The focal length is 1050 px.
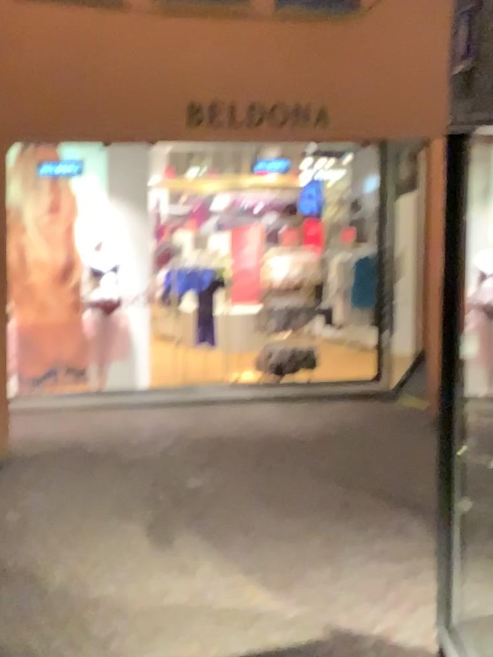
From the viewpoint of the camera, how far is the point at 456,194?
2911mm

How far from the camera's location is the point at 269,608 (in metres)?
5.15

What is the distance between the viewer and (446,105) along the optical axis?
2704 mm

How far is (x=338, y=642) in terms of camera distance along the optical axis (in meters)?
4.87
